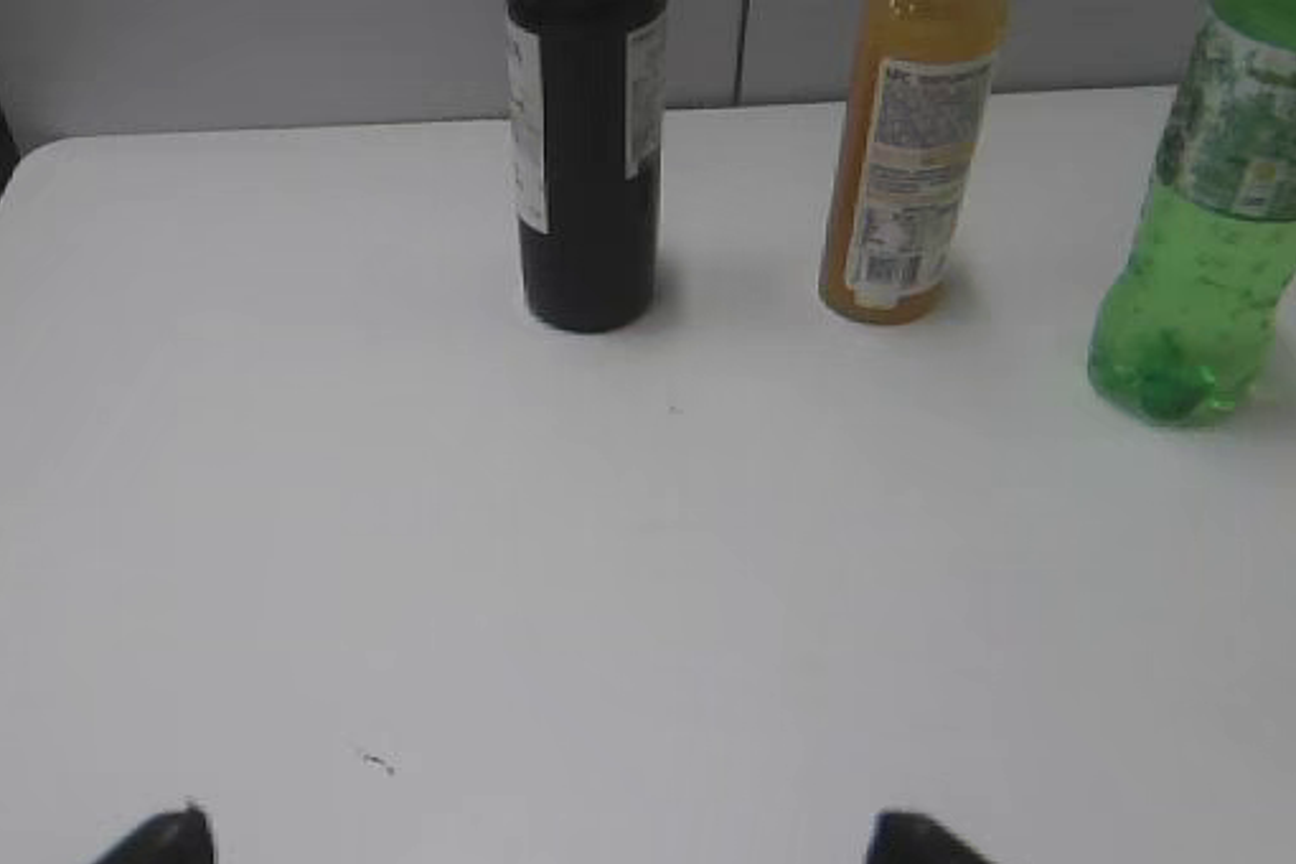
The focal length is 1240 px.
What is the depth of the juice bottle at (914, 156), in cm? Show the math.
Physical size ≈ 4.8 cm
Edge pixels: (843, 142), (967, 167)
Apparent size = sqrt((967 - 843)^2 + (167 - 142)^2) = 126 px
Distance from the camera = focal length * physical size / apparent size = 1240 * 4.8 / 126 = 47.2 cm
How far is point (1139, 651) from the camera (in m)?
0.42
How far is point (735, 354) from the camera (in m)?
0.54
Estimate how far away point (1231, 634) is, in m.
0.42
